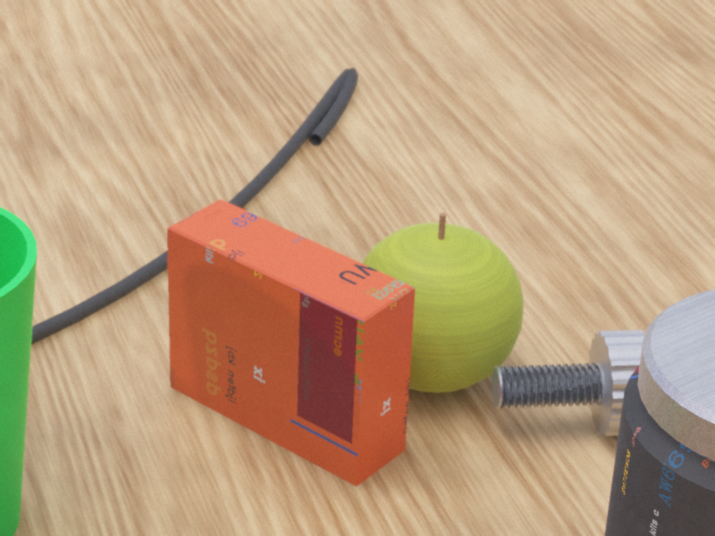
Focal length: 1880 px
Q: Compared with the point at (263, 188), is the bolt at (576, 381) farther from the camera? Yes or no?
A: No
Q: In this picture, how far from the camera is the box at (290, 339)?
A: Approx. 64.8 centimetres
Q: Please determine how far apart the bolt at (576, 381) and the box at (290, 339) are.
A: Approx. 10.7 centimetres
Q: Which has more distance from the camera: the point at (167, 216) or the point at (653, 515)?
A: The point at (167, 216)
